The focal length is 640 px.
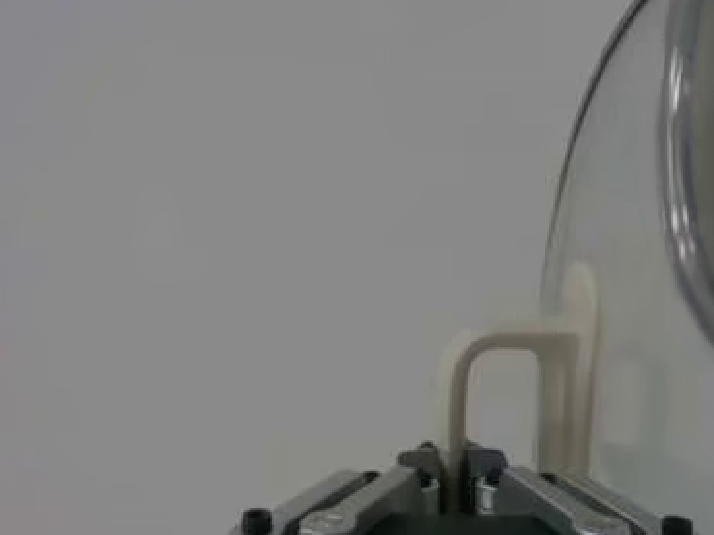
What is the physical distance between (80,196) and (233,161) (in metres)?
0.129

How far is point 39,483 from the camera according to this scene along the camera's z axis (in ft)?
1.844

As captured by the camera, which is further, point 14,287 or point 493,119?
point 14,287

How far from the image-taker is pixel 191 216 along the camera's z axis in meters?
0.536

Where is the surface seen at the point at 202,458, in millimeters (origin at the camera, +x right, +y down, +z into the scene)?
(-128, 160, 543)

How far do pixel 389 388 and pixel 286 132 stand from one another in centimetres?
22.2

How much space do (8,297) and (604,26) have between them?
526mm

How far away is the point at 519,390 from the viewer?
1.674 ft

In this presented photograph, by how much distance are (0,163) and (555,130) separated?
44.6 centimetres

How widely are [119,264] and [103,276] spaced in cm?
1.6

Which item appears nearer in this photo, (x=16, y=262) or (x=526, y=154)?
(x=526, y=154)

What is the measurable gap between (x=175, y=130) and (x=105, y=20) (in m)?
0.101

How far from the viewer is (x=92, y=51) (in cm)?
53.7

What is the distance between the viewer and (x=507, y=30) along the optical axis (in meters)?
0.490

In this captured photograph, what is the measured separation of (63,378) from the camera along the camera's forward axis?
0.555 m

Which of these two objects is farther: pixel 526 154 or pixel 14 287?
pixel 14 287

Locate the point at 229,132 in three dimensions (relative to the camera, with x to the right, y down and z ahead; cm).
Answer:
(-10.0, -10.7, 52.9)

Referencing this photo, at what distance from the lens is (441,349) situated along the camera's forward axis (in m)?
0.513

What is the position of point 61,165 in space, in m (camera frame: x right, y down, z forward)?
(-0.237, -0.081, 0.546)

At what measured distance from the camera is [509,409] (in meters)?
0.513

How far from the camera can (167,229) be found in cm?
53.9
